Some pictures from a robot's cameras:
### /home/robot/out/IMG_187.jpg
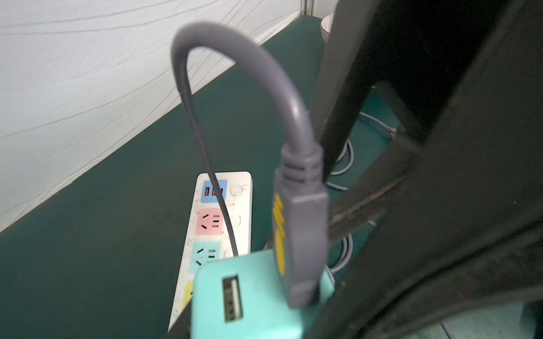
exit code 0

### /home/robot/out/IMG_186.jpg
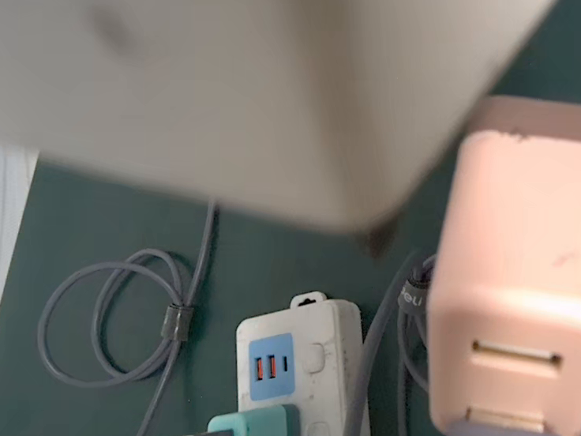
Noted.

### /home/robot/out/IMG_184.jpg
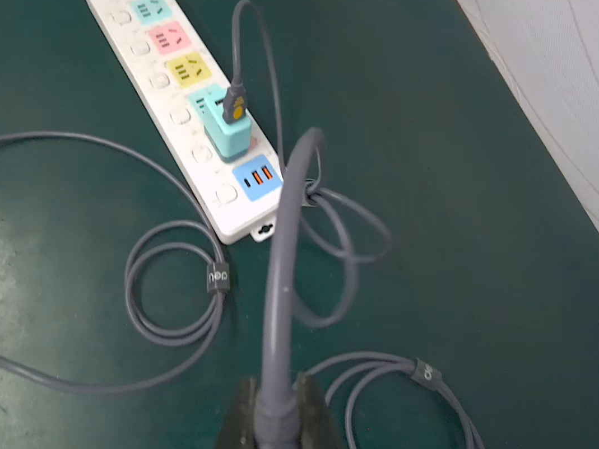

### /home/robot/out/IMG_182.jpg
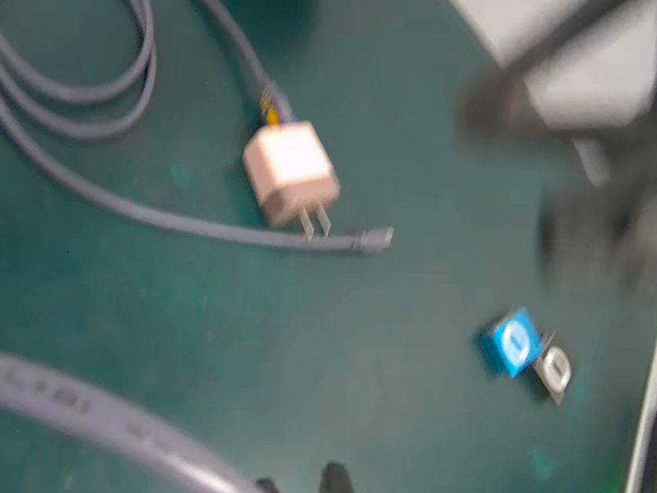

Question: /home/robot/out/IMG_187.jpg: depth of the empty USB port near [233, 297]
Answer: ~0.066 meters

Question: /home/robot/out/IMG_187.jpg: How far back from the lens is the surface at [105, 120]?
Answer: ~0.392 meters

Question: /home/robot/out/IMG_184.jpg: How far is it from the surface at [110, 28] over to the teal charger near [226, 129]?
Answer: ~0.175 meters

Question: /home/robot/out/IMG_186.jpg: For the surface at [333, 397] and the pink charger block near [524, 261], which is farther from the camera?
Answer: the surface at [333, 397]

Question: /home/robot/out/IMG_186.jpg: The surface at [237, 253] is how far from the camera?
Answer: ~0.427 meters

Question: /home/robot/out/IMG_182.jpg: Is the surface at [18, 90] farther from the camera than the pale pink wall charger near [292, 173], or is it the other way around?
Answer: the pale pink wall charger near [292, 173]

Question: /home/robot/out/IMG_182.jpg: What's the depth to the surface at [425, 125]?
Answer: ~0.429 meters

